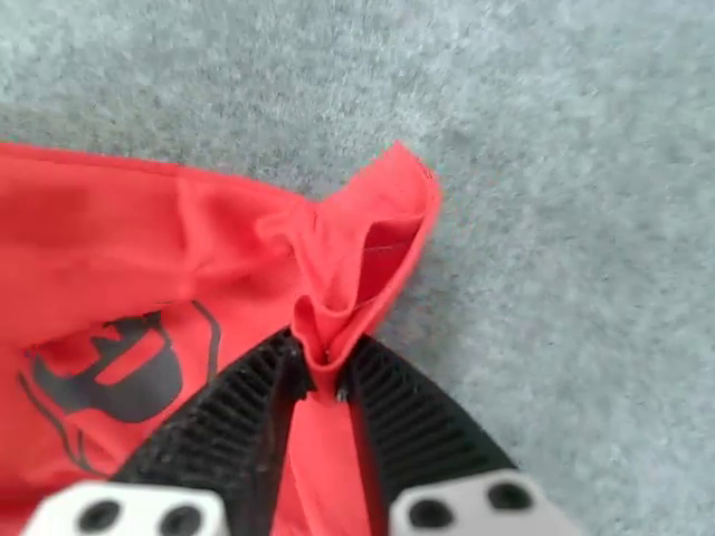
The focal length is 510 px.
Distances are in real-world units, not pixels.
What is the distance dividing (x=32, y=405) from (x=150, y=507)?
128mm

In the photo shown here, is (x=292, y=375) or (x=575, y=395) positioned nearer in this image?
(x=292, y=375)

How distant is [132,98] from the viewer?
217 millimetres

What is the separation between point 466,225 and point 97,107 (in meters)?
0.169

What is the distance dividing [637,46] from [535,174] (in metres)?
0.075

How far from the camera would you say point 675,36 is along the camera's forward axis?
234mm

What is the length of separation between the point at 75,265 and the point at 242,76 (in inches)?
4.19

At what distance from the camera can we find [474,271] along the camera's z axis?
9.33 inches

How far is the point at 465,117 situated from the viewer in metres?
0.230

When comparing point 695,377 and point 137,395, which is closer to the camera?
point 137,395

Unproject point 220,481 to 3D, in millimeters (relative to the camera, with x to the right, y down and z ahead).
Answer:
(-21, 35, 82)

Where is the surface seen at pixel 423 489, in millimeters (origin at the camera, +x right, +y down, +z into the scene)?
(11, 35, 78)

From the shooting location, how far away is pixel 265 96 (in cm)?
22.2

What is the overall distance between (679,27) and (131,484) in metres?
0.281

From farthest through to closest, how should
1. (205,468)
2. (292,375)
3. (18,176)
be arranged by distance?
(18,176) → (292,375) → (205,468)

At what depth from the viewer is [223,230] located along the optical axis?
171mm

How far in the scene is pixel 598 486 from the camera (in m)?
0.250

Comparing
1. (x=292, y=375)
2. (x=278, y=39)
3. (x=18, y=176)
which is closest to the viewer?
(x=292, y=375)

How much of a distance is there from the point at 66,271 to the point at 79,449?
0.061 m

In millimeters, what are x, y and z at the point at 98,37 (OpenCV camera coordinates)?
(-106, -94, 214)

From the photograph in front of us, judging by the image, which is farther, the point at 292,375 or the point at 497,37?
the point at 497,37

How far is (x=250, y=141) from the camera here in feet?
0.733

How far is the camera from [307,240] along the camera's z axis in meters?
0.145
